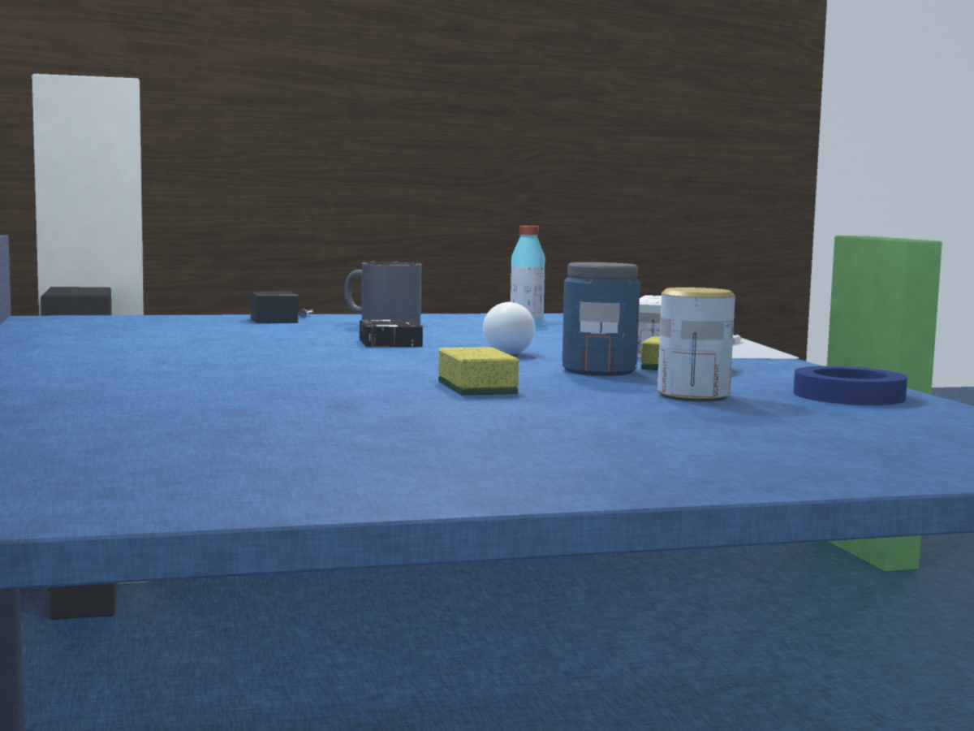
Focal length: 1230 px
Looking at this photo, what's the depth of the jar at (601,318) (cm)?
About 139 centimetres from the camera.

For this image, determine the depth of the point at (666,234). Answer in cm.
I'd estimate 614 centimetres.

Is the sponge at (478,370) located more distant from the camera compared to the box at (390,333)? True or false?
false

The point at (316,71): how much farther than the point at (626,313) (cm)?
341 centimetres farther.

depth from camera for the point at (596,310)
Answer in cm.
I'd estimate 139 centimetres.

Tell me the distance between the box at (390,333) and the sponge at (478,370). Answer in cm.
About 39 centimetres.

